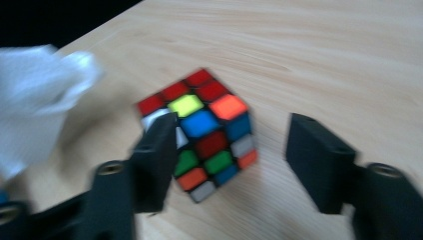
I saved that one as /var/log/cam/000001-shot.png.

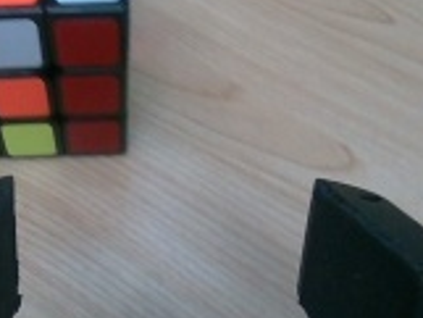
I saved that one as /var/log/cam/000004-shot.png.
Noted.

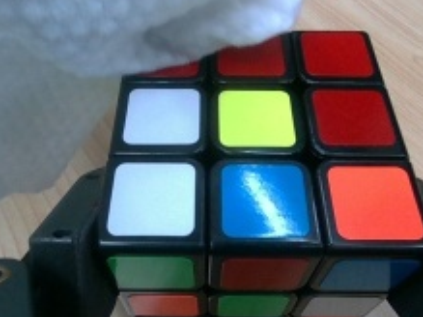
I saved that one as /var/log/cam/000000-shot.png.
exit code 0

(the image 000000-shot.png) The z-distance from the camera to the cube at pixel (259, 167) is 7.0 cm.
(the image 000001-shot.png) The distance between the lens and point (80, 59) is 18.2 cm.
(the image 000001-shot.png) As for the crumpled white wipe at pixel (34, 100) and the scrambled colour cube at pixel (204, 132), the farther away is the crumpled white wipe.
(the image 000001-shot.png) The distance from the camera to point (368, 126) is 15.4 cm.
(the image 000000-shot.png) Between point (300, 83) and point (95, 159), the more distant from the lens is point (95, 159).
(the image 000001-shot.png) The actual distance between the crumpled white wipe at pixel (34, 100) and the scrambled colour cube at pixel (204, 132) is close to 14.1 cm.
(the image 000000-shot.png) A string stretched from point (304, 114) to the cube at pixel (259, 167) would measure 1.4 cm.
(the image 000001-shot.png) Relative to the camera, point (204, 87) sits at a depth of 12.4 cm.
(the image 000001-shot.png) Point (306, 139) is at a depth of 7.9 cm.
